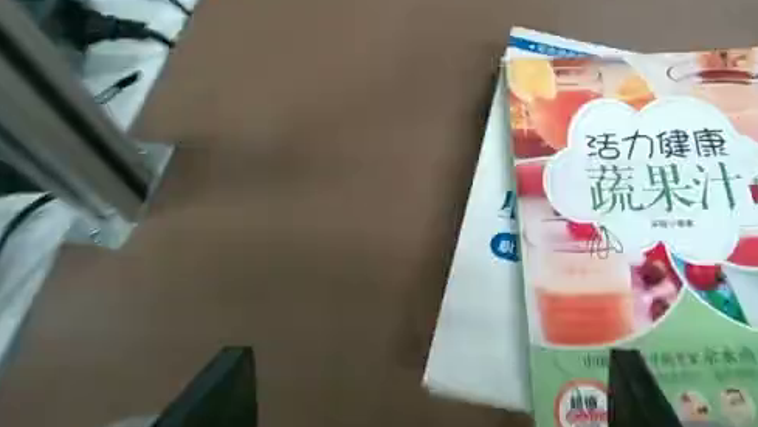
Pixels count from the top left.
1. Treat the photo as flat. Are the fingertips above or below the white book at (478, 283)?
In the photo, the fingertips are below the white book at (478, 283).
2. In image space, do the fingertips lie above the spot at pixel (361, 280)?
No.
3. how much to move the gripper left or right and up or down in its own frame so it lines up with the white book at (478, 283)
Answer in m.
The alignment correction needed for the white book at (478, 283) in the tool frame is 0.01 metres to the right and 0.04 metres down.
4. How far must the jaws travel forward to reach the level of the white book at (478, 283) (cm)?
Still 17 centimetres.
